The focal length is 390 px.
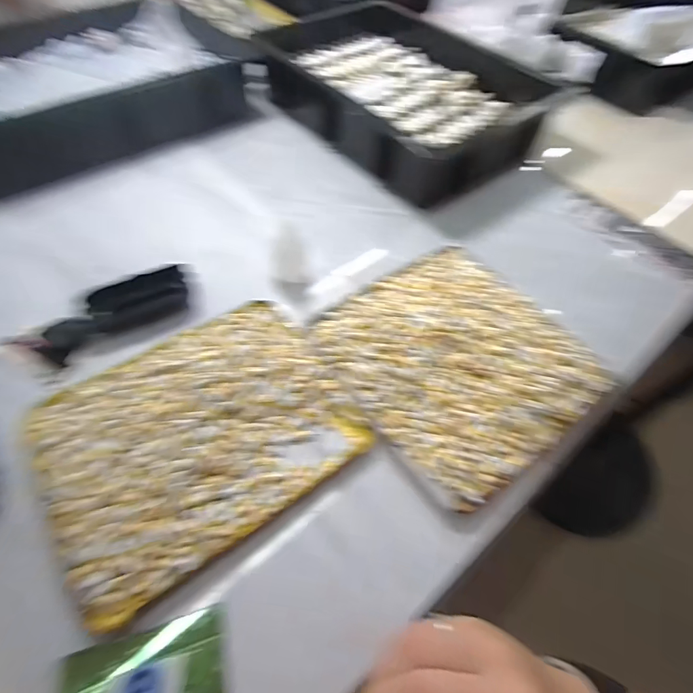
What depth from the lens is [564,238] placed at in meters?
0.545

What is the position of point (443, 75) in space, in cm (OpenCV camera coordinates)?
(16.5, -46.0, 66.7)

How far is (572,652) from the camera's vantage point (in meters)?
0.647

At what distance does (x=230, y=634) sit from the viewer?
0.897 feet

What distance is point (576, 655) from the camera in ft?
2.105

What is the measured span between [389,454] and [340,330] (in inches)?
5.27

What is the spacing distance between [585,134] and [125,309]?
76.1 cm

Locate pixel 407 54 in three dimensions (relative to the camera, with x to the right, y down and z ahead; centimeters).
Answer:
(10.9, -52.1, 70.0)

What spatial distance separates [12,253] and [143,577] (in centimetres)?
39.4

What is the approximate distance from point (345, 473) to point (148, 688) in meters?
0.186

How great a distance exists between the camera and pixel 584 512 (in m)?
0.827

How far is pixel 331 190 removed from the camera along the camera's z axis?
565 millimetres

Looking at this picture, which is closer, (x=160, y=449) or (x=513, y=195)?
(x=160, y=449)

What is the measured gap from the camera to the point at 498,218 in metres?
0.565

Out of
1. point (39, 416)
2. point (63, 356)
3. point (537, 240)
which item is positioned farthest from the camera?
point (537, 240)

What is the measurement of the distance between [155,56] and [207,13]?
0.193 m

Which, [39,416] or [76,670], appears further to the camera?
[39,416]

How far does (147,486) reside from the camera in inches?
11.93

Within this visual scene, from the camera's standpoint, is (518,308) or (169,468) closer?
(169,468)

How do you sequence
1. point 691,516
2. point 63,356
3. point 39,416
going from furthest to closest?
point 691,516 > point 63,356 > point 39,416

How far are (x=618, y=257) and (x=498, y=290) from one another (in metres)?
0.205

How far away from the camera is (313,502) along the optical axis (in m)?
0.323

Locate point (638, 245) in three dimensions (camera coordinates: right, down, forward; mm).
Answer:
(384, -133, 516)
